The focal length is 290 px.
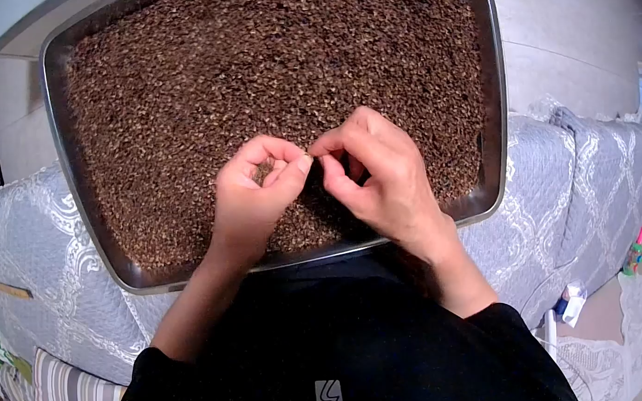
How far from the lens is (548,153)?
47.3 centimetres

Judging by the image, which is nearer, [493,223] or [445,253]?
[445,253]

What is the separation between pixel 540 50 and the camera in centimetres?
78.4

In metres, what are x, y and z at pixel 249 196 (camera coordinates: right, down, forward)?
(-0.059, -0.003, 0.232)

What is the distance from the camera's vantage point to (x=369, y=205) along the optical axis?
9.22 inches

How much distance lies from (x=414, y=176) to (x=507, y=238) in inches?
17.76

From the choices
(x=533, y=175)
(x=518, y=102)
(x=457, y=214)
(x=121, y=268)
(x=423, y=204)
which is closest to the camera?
(x=423, y=204)

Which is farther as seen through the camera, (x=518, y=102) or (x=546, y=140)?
(x=518, y=102)

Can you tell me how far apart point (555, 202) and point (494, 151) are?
0.349 meters

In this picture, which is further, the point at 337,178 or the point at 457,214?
the point at 457,214

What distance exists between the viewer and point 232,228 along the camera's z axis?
0.762ft

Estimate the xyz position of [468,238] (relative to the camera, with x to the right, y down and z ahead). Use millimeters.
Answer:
(294, 77, 513)

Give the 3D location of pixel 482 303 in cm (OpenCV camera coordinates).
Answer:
(20.3, 13.1, 30.2)

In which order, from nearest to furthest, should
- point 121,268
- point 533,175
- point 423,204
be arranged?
point 423,204 → point 121,268 → point 533,175

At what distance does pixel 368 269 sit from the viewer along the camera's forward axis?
352mm

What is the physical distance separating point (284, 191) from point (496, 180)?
0.311 m

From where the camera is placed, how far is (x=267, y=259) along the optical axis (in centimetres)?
36.7

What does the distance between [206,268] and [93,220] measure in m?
0.241

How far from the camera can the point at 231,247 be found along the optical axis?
0.236 meters

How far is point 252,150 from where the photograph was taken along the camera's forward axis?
0.248m

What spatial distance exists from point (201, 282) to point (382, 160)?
0.198m

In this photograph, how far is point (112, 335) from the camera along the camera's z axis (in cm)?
46.4

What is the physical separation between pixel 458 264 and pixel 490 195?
17.3cm
